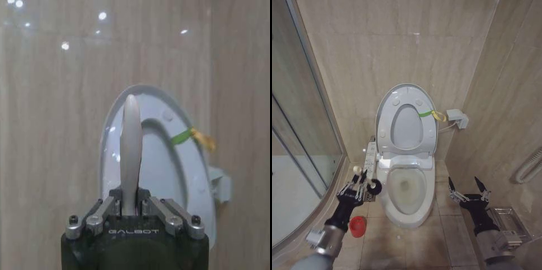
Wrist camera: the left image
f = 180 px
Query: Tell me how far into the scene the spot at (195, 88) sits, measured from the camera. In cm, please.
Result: The spot at (195, 88) sits about 106.5 cm away.
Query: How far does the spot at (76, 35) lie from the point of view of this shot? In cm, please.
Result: 86.4 cm from the camera.
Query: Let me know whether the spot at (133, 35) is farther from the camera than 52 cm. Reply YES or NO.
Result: YES
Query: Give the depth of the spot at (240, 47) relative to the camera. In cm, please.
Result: Somewhere near 90.9 cm.
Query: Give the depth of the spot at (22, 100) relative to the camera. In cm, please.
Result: The camera is 80.7 cm from the spot at (22, 100).
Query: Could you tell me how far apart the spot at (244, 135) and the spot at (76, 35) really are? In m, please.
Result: They're about 0.873 m apart.
